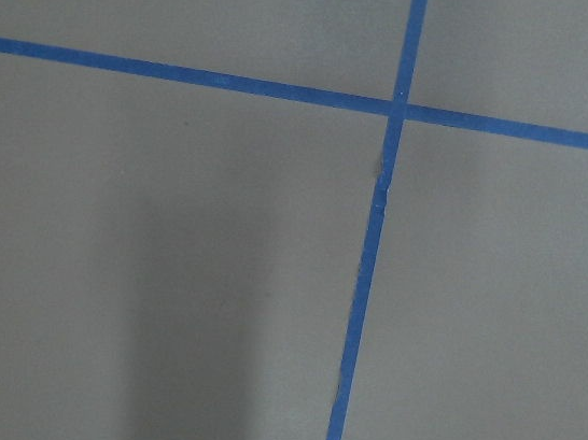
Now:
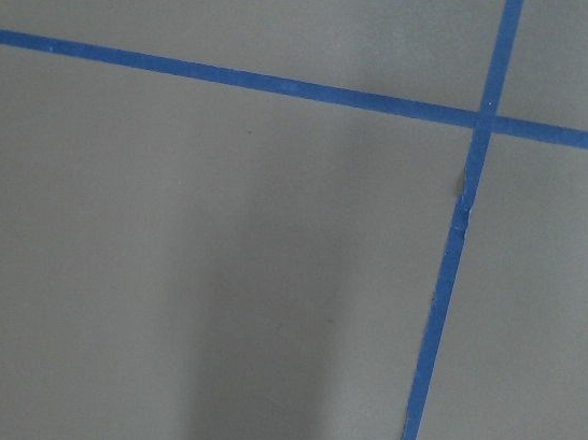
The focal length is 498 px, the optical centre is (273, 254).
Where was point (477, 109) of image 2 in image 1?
[390, 98]
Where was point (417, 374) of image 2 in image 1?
[347, 339]
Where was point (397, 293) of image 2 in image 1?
[327, 266]
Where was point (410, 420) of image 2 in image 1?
[343, 379]
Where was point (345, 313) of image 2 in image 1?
[281, 287]
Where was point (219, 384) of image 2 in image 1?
[169, 359]
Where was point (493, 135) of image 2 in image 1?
[406, 121]
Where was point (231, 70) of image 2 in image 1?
[166, 65]
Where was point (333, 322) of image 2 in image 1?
[271, 296]
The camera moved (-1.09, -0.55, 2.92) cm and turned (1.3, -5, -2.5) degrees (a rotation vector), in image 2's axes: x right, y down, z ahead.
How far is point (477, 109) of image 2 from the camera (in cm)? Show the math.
Same point in image 1: (390, 98)
Lens distortion: small
Without the rotation = (390, 98) rotated by (-1.3, 5, 2.5) degrees = (443, 113)
Shift in x = 443 − 477 = -34 px
Pixels from centre = 443 − 273 = 170 px
Depth = (focal length × move right − pixels from centre × move ahead) ÷ shift = (498 × (-1.09) − 170 × 2.92) ÷ (-34) = (-542.82 − 496.4) ÷ (-34) = -1039.22 ÷ (-34) = 30.6 cm
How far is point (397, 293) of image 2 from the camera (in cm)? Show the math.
Same point in image 1: (327, 266)
Lens distortion: small
Without the rotation = (327, 266) rotated by (-1.3, 5, 2.5) degrees = (371, 281)
Shift in x = 371 − 397 = -26 px
Pixels from centre = 371 − 273 = 98 px
Depth = (focal length × move right − pixels from centre × move ahead) ÷ shift = (498 × (-1.09) − 98 × 2.92) ÷ (-26) = (-542.82 − 286.16) ÷ (-26) = -828.98 ÷ (-26) = 31.9 cm
